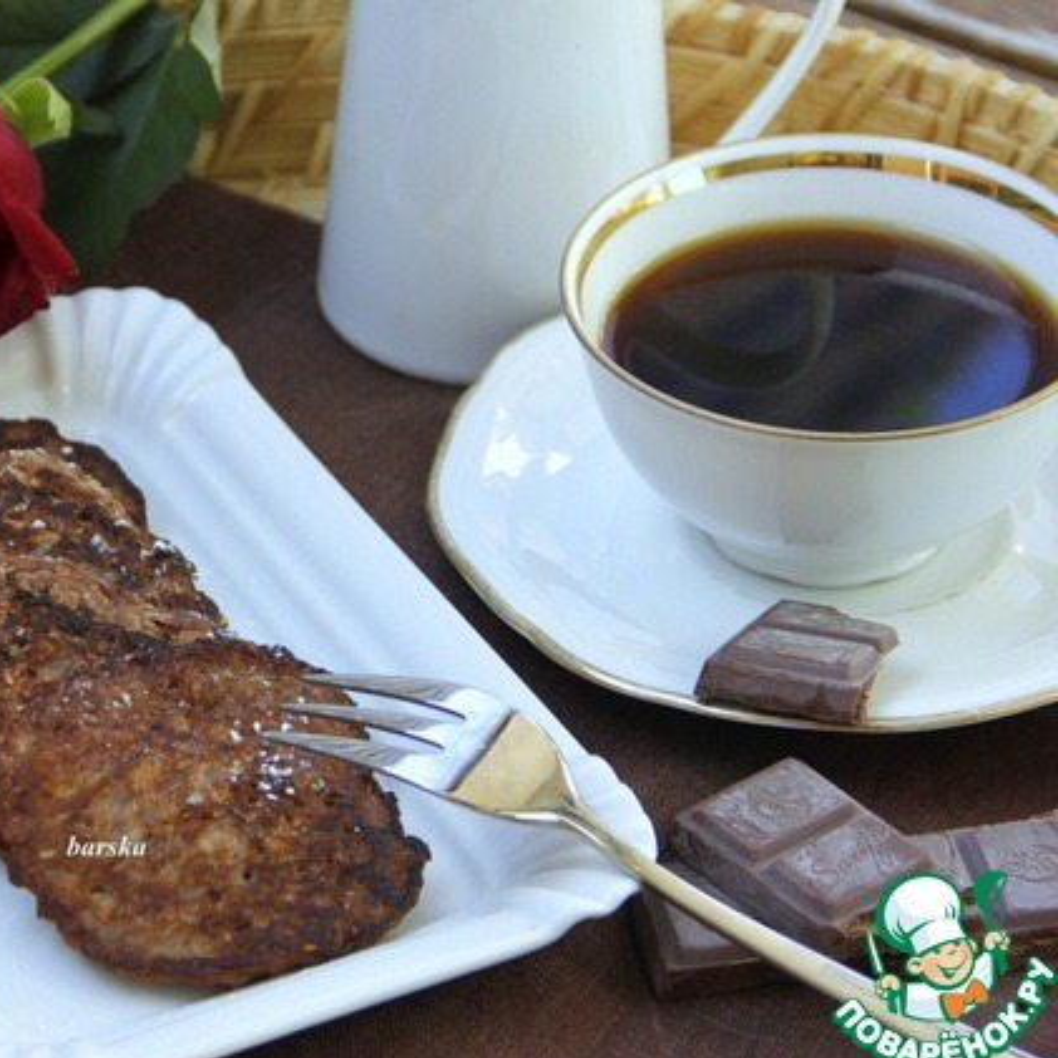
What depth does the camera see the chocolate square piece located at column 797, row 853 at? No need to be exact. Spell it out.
Fifty-three centimetres.

